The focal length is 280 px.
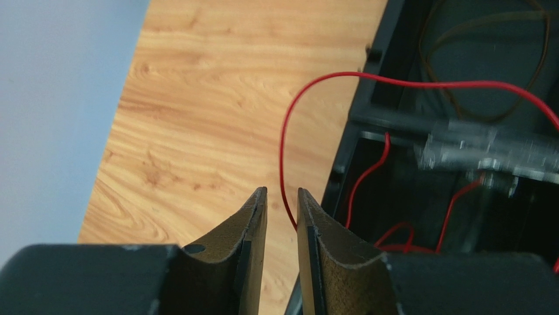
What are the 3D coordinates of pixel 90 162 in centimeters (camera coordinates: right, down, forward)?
(-27.6, 0.3, 40.1)

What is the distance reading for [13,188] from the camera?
0.346 m

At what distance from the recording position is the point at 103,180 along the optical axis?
1.231 ft

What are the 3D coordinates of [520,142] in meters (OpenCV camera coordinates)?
(0.097, -0.007, 0.114)

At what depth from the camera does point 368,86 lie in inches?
5.82

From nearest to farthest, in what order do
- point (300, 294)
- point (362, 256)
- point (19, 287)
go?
point (19, 287)
point (362, 256)
point (300, 294)

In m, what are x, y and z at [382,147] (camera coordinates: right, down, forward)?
(0.054, -0.007, 0.155)

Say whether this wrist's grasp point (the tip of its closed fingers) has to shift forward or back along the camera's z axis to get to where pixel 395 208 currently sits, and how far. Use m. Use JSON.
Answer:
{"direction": "forward", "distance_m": 0.059}

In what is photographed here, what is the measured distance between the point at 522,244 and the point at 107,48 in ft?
1.638

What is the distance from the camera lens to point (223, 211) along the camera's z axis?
0.283m

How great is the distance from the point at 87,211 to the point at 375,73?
411 mm

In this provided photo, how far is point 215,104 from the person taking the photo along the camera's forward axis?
30.5 cm

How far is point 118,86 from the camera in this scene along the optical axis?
416 mm

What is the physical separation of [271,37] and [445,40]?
15.6 centimetres

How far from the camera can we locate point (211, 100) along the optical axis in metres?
0.308

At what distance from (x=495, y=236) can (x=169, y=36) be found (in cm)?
38.7

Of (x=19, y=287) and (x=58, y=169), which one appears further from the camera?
(x=58, y=169)

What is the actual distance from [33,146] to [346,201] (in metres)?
0.399

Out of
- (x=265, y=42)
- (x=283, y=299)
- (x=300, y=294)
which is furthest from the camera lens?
(x=265, y=42)

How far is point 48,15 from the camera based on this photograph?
33.5 centimetres

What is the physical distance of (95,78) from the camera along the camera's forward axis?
389 mm

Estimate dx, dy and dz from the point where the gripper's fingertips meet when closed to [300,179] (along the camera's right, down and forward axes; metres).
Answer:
(0.016, -0.002, 0.101)

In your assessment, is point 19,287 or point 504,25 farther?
point 504,25

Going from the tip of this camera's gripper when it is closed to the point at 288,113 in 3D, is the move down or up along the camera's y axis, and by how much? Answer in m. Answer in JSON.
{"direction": "up", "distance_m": 0.062}

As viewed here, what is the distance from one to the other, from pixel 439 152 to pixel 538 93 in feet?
0.375

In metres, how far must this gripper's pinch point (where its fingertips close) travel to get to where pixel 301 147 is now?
0.110

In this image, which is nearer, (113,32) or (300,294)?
(300,294)
